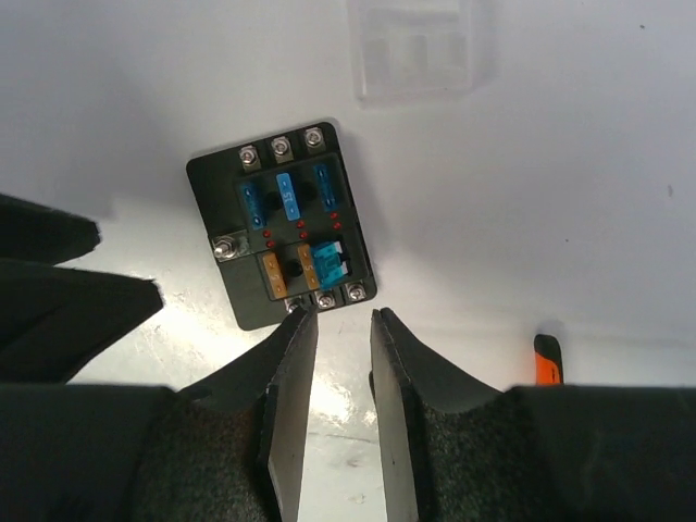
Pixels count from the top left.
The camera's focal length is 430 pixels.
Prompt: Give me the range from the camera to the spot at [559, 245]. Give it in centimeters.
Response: 20.6

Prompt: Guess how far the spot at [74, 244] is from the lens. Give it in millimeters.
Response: 181

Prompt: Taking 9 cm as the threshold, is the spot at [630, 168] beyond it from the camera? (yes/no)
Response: Yes

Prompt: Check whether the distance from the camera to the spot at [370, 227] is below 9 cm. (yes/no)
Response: No

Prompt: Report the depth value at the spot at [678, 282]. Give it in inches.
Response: 8.3

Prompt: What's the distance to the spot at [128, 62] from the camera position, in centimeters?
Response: 18.8

